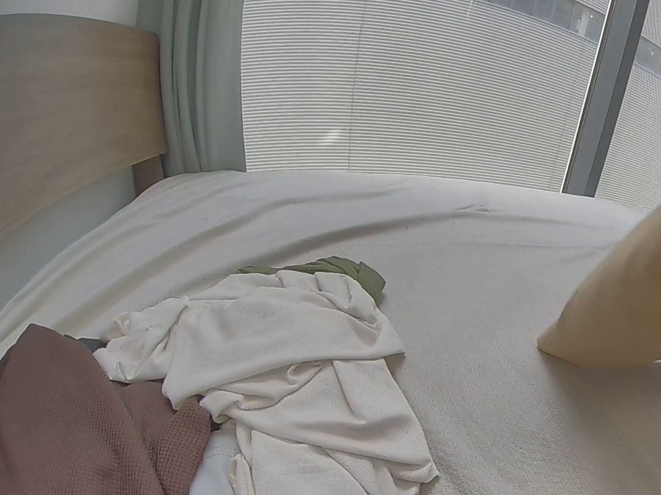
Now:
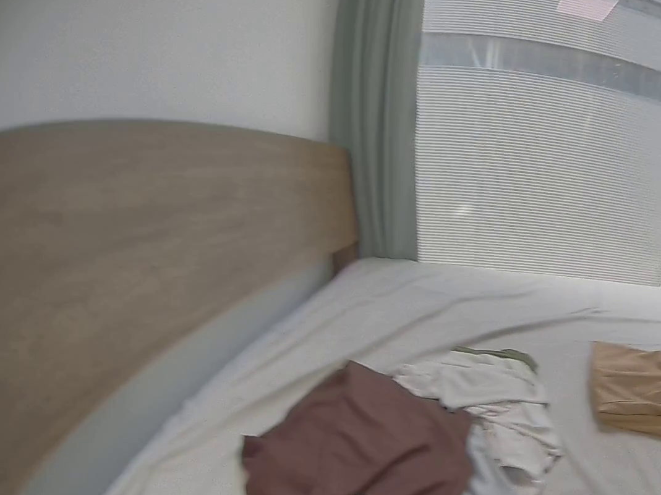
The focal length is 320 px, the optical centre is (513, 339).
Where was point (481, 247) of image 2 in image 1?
[330, 146]
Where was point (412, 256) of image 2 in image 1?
[237, 166]
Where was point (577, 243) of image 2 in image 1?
[456, 138]
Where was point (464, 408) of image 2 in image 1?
[197, 400]
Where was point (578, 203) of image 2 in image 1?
[457, 88]
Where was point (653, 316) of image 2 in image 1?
[558, 218]
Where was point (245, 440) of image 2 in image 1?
out of view
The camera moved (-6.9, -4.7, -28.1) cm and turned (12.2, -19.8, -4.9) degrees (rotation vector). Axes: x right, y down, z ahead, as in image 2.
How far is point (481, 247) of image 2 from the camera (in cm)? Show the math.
Match in image 1: (330, 146)
Lens distortion: too large to triangulate
Depth ≈ 146.2 cm
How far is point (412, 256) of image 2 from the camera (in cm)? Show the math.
Match in image 1: (237, 166)
Lens distortion: too large to triangulate
Depth ≈ 138.3 cm
